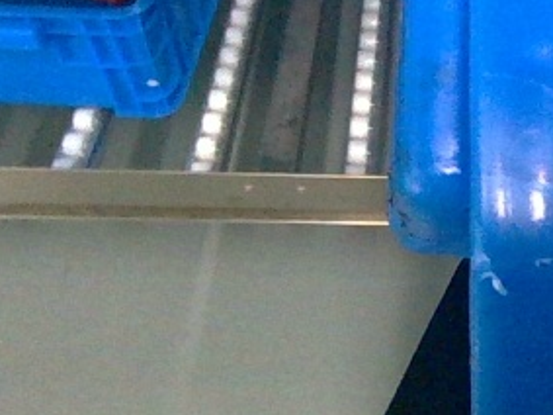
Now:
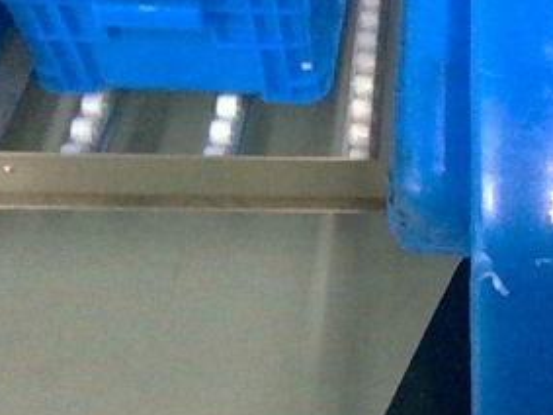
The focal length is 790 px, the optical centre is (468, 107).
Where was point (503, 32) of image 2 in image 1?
moved
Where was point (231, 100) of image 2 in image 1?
[87, 114]
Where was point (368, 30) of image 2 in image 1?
[231, 46]
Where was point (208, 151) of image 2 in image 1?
[58, 163]
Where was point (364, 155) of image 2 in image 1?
[209, 168]
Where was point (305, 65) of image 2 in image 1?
[151, 82]
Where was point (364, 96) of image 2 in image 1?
[219, 111]
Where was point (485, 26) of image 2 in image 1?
moved
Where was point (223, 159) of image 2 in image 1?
[71, 172]
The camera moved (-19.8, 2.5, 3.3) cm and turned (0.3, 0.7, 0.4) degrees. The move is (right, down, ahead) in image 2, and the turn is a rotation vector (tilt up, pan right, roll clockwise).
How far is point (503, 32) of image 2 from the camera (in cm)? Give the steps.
Same point in image 1: it moved, so can't triangulate
Depth by eye: about 7.5 cm
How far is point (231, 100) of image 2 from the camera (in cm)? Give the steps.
Same point in image 1: (87, 114)
Lens distortion: small
Without the rotation = (87, 114) rotated by (-0.3, -0.7, -0.4) degrees = (75, 121)
Parallax in x = 75 - 231 = -156 px
Pixels from centre = 75 - 468 = -393 px
Depth = (focal length * move right - pixels from centre * move ahead) / parallax = (790 * (-19.8) - (-393) * 3.3) / (-156) = (-15642 - (-1296.9)) / (-156) = -14345.1 / (-156) = 92.0 cm
